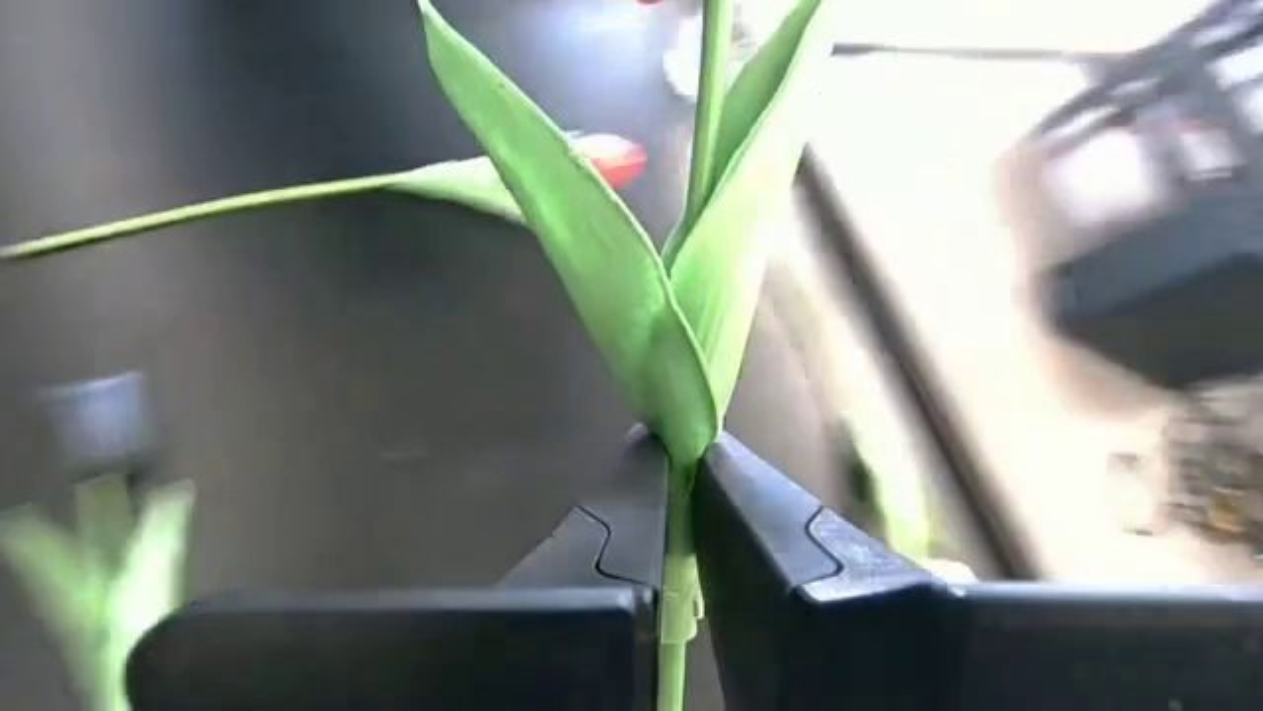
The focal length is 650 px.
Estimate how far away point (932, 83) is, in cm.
239.7
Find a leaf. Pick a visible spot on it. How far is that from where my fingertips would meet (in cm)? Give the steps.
Where the fingertips would meet: pixel (690, 458), depth ≈ 10.9 cm
Leaf: pixel (581, 220), depth ≈ 9.4 cm
Ahead = object depth - fingertip depth = 9.4 - 10.9 = -1.5 cm
Right of the fingertips ≈ -1.7 cm
Down from the fingertips ≈ -3.7 cm
Total distance = sqrt(ahead^2 + right^2 + down^2) = sqrt((-1.5)^2 + (-1.7)^2 + (-3.7)^2) = 4.3 cm
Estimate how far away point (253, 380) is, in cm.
31.8
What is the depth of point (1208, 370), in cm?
210.3
